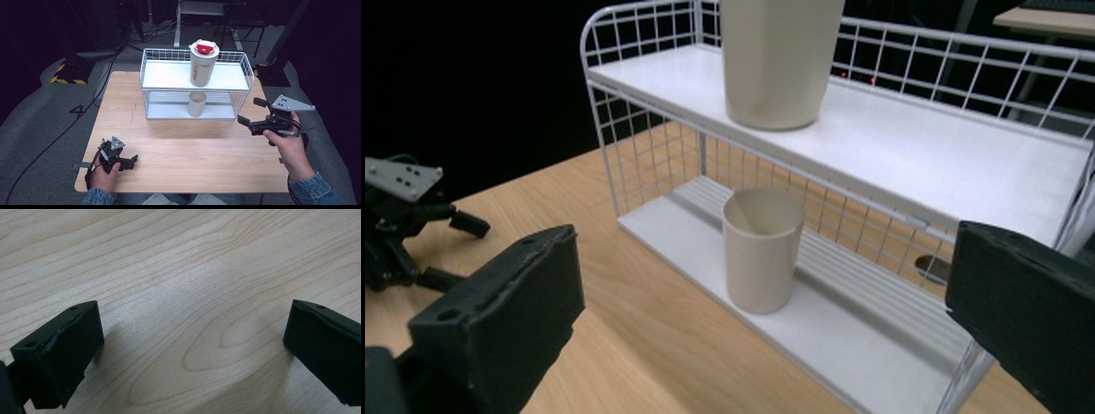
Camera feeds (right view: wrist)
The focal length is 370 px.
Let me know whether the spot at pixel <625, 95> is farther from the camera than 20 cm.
yes

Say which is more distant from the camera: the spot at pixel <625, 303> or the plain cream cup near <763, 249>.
the spot at pixel <625, 303>

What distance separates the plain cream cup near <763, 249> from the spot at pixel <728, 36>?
15.9 cm

